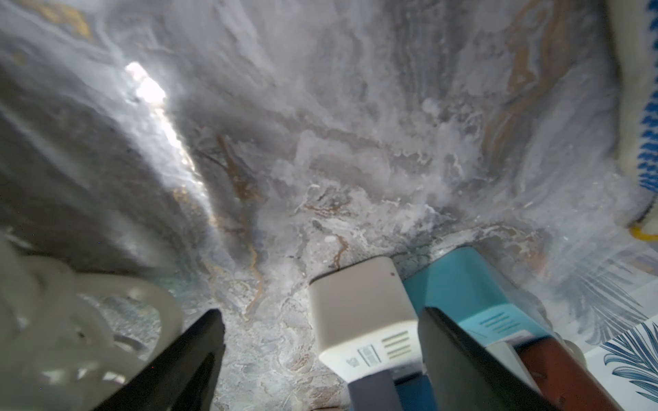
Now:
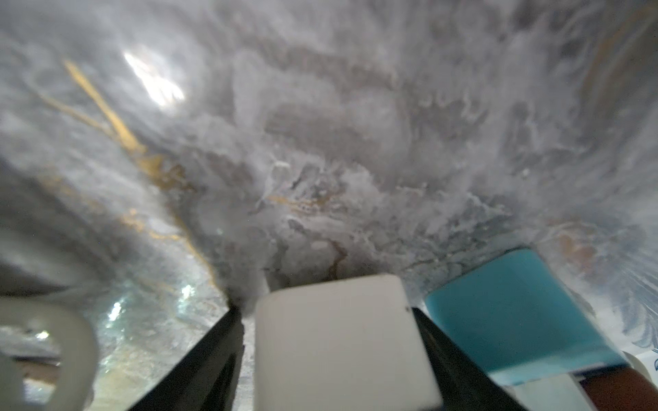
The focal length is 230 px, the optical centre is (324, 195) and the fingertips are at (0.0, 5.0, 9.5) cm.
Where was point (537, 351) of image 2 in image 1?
[470, 314]
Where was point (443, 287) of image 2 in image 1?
[415, 274]
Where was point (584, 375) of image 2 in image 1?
[519, 346]
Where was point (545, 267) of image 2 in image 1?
[482, 257]
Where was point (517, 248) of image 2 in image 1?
[464, 244]
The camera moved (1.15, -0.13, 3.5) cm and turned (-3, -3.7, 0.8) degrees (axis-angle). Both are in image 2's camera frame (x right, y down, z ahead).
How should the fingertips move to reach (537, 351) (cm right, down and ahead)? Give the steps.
Match in image 1: (470, 314)
Lens distortion: small
Without the rotation = (470, 314) rotated by (3, 3.7, -0.8) degrees = (489, 302)
Disparity in y = 302 - 351 = -49 px
Pixels from centre = 302 - 195 = 107 px
Depth = (focal length * move down - pixels from centre * move ahead) / disparity = (230 * (-0.13) - 107 * 3.5) / (-49) = (-29.9 - 374.5) / (-49) = -404.4 / (-49) = 8.3 cm
Right of the camera: about 7.8 cm
Down from the camera: about 5.3 cm
From the fingertips = (right, down, depth) - fingertips = (7.8, 5.3, 8.3) - (0.0, 5.0, 9.5) = (7.8, 0.3, -1.2) cm
Between the fingers? no
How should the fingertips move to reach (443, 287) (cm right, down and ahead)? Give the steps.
Match in image 1: (415, 274)
Lens distortion: small
Without the rotation = (415, 274) rotated by (3, 3.7, -0.8) degrees = (432, 261)
Disparity in y = 261 - 287 = -26 px
Pixels from centre = 261 - 195 = 66 px
Depth = (focal length * move down - pixels from centre * move ahead) / disparity = (230 * (-0.13) - 66 * 3.5) / (-26) = (-29.9 - 231) / (-26) = -260.9 / (-26) = 10.0 cm
Right of the camera: about 5.2 cm
Down from the camera: about 3.8 cm
From the fingertips = (right, down, depth) - fingertips = (5.2, 3.8, 10.0) - (0.0, 5.0, 9.5) = (5.2, -1.2, 0.5) cm
Between the fingers? no
